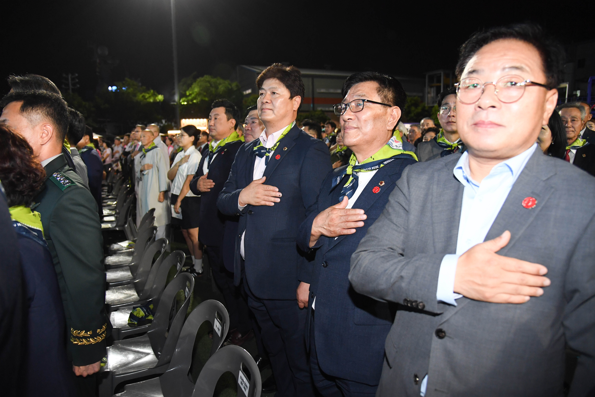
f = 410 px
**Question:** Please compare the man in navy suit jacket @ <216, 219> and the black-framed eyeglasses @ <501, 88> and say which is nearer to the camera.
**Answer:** The black-framed eyeglasses

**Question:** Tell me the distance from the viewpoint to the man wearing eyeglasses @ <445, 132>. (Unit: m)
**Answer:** Roughly 2.298m

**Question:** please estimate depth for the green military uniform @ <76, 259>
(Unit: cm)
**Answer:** Roughly 117.3cm

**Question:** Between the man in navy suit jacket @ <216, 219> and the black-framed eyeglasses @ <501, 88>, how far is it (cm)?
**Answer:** Roughly 188.2cm

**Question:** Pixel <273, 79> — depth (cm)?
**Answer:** Roughly 170.5cm

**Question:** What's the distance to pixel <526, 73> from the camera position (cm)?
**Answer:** Roughly 78.3cm

